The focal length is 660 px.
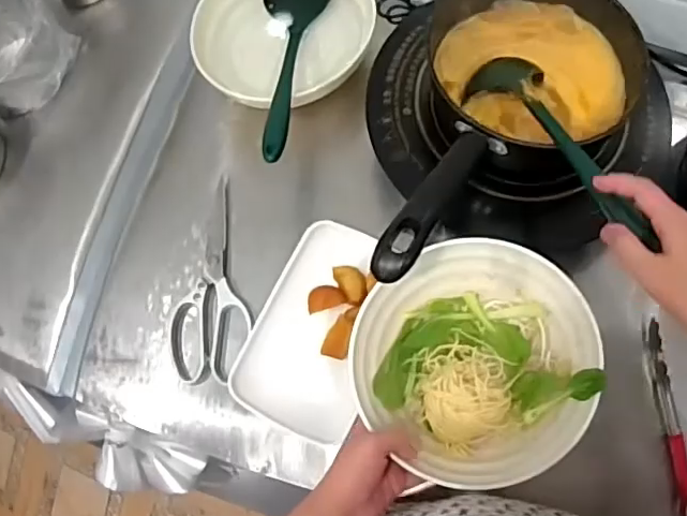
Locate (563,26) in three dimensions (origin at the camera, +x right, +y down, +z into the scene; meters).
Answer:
(0.224, -0.243, 0.634)

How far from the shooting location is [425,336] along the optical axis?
2.067ft

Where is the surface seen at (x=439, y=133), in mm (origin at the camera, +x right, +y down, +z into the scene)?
(96, -126, 656)

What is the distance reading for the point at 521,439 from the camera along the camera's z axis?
1.905 ft

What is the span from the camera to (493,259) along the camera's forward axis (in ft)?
2.024

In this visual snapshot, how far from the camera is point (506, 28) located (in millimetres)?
639

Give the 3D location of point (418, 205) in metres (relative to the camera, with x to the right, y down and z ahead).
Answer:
(0.057, -0.040, 0.503)

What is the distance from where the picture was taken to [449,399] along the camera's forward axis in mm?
559

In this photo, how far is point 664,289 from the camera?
1.351 ft

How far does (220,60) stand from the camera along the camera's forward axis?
77.1cm

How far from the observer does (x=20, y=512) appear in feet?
4.768

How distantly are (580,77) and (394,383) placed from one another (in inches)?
13.96

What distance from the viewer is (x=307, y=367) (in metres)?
0.656

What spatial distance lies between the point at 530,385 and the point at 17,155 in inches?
27.87
